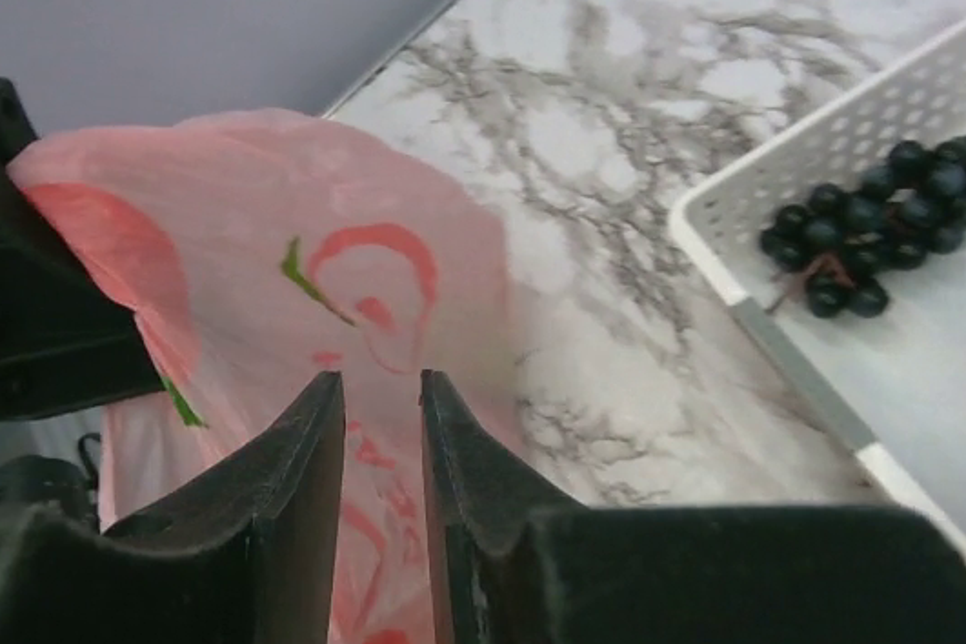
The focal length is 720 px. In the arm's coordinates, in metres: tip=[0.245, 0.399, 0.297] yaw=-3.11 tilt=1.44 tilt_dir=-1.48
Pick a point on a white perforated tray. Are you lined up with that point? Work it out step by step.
White perforated tray: pixel (897, 381)
Going straight down, the gripper lands at: (610, 592)
Error right in the image: about 0.159 m
Error up in the image: about 0.087 m
Image right, in the arm's axes = (cos(yaw), sin(yaw)) = (cos(-3.11), sin(-3.11)) = (-1.000, -0.032)
Image up, in the arm's axes = (-sin(yaw), cos(yaw)) = (0.032, -1.000)
Move = error right * image right + error up * image up = 0.159 * (-1.000, -0.032) + 0.087 * (0.032, -1.000) = (-0.156, -0.092) m
Target = tip + move = (0.245, 0.399) + (-0.156, -0.092) = (0.089, 0.307) m
Length of the move = sqrt((-0.156)^2 + (-0.092)^2) = 0.181 m
Lined up (within 0.02 m)? 0.181 >= 0.02, so no
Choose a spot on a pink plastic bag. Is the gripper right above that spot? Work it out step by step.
Pink plastic bag: pixel (279, 248)
Going straight down, the gripper lands at: (610, 592)
Error right in the image: about -0.070 m
Error up in the image: about 0.093 m
Image right, in the arm's axes = (cos(yaw), sin(yaw)) = (cos(-3.11), sin(-3.11)) = (-1.000, -0.032)
Image up, in the arm's axes = (-sin(yaw), cos(yaw)) = (0.032, -1.000)
Move = error right * image right + error up * image up = -0.070 * (-1.000, -0.032) + 0.093 * (0.032, -1.000) = (0.073, -0.091) m
Target = tip + move = (0.245, 0.399) + (0.073, -0.091) = (0.318, 0.308) m
Length of the move = sqrt(0.073^2 + (-0.091)^2) = 0.117 m
Lined up (within 0.02 m)? 0.117 >= 0.02, so no
